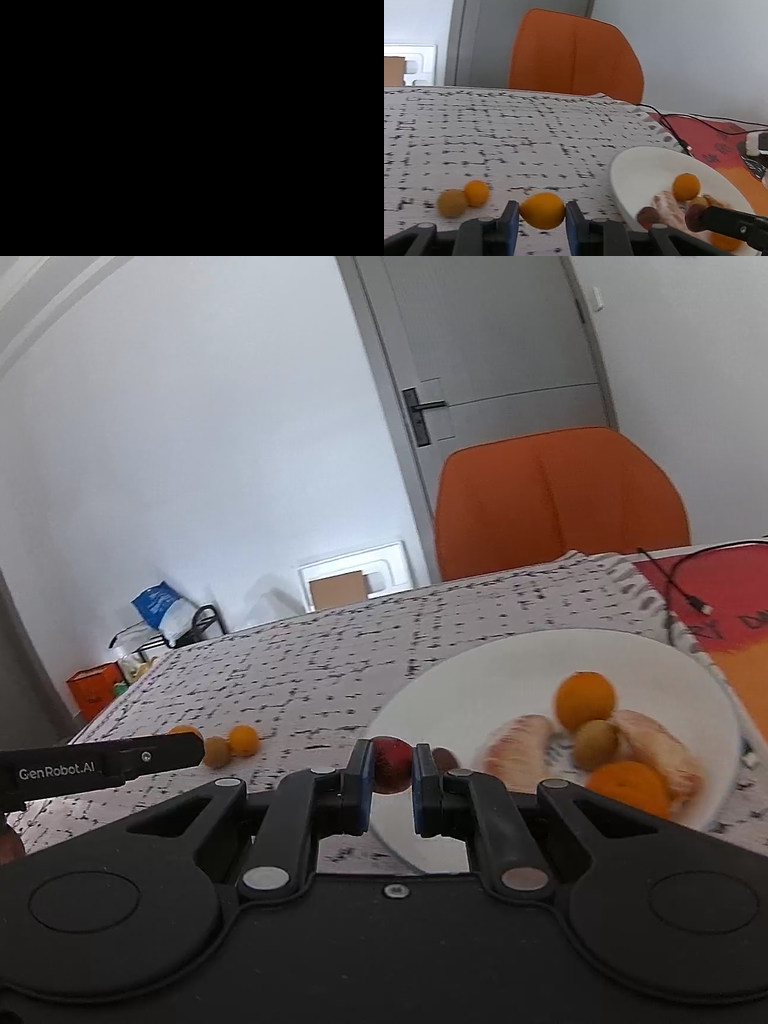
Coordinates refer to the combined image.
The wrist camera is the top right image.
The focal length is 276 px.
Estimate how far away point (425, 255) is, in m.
0.075
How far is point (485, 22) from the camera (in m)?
1.518
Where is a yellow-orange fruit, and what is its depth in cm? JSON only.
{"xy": [542, 211], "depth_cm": 14.3}
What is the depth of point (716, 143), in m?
0.560
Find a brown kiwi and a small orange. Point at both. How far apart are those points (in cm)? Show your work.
Brown kiwi: at (452, 203), depth ≈ 22.6 cm
Small orange: at (477, 192), depth ≈ 24.3 cm
Difference across the image ≈ 2.0 cm
Depth difference = 24.3 − 22.6 = 1.7 cm
Total distance = √(difference across the image² + depth difference²) = √(2.0² + 1.7²) = 2.6 cm
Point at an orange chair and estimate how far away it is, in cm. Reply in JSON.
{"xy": [576, 55], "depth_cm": 83.0}
